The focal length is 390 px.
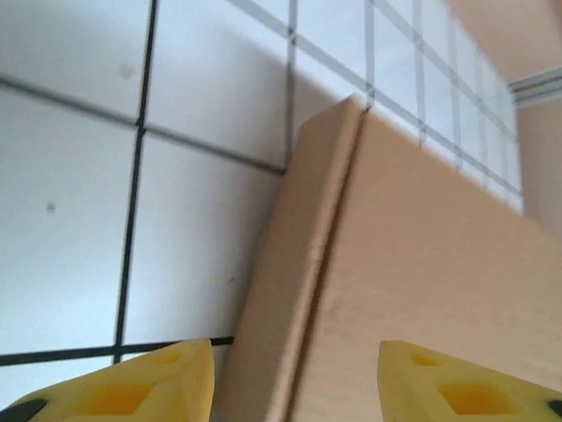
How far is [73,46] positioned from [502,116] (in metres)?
0.672

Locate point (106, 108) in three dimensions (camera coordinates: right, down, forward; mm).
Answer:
(-77, -45, 175)

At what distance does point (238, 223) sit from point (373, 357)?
99 millimetres

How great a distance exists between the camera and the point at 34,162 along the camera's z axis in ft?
0.500

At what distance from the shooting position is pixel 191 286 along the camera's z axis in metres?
0.195

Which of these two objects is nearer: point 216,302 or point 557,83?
point 216,302

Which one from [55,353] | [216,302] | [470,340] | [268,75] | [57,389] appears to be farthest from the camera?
[268,75]

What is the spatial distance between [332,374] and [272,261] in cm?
6.4

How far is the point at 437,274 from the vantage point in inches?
8.45

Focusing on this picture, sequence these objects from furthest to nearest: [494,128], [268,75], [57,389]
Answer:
[494,128] > [268,75] > [57,389]

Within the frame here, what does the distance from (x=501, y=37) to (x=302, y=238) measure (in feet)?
2.088

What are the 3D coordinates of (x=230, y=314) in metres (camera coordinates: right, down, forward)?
(-0.027, 0.055, 0.209)

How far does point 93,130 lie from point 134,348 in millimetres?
96

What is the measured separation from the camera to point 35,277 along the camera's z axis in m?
0.148

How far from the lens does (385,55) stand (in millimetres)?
370

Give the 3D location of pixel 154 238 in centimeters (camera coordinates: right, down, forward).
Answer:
(-5.9, 1.3, 18.4)

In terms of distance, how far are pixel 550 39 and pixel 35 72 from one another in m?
0.755

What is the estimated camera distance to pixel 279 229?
0.215m

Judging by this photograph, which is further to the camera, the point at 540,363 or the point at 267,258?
the point at 540,363

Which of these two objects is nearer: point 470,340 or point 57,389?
point 57,389

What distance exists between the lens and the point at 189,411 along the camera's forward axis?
7.5 centimetres

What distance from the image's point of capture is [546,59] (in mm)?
685

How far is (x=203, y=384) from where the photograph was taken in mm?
85
